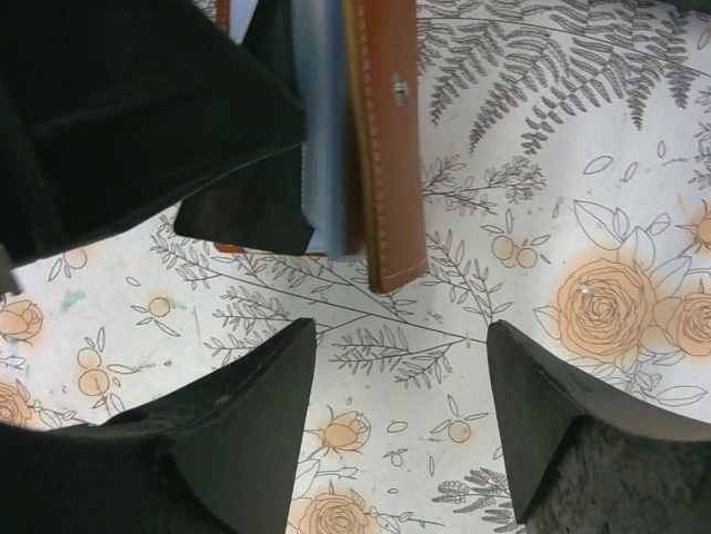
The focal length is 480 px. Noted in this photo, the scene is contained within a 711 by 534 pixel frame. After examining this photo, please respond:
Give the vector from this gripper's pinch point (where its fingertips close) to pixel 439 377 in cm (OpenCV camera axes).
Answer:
(2.0, 2.5, 4.4)

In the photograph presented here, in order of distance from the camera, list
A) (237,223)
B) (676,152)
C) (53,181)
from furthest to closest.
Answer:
(676,152)
(237,223)
(53,181)

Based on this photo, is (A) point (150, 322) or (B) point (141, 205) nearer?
(B) point (141, 205)

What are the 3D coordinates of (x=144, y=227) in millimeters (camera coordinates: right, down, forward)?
(-83, -16, 201)

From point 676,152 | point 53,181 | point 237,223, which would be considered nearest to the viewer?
point 53,181

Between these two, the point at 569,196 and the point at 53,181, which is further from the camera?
the point at 569,196

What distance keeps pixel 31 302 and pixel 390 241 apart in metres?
0.167

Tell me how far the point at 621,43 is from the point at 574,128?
0.037 meters

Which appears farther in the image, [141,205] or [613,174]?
[613,174]

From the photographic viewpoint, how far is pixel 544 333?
0.615 feet

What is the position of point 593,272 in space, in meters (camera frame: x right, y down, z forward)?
(0.096, 0.002, 0.184)

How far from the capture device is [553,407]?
8.0 centimetres

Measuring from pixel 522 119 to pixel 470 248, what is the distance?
0.055 m

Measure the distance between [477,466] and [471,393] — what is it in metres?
0.031

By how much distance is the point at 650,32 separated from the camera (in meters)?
0.177

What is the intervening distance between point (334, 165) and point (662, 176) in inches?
5.52

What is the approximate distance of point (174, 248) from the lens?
0.657ft

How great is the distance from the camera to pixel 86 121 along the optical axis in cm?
9.8

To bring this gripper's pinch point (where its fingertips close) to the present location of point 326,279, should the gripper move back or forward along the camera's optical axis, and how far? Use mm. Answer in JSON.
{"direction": "forward", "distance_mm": 47}

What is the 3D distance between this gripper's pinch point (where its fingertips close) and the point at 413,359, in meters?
0.049

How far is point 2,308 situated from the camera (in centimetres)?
20.9

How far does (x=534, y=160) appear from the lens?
184mm

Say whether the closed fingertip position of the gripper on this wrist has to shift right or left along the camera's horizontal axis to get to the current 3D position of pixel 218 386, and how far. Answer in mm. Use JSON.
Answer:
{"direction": "left", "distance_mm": 40}

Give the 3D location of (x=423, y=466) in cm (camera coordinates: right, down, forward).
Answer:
(2.9, 8.2, 19.5)

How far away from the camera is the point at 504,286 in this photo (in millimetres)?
188

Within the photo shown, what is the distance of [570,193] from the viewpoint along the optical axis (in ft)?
0.602

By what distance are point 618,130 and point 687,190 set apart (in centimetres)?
3.7
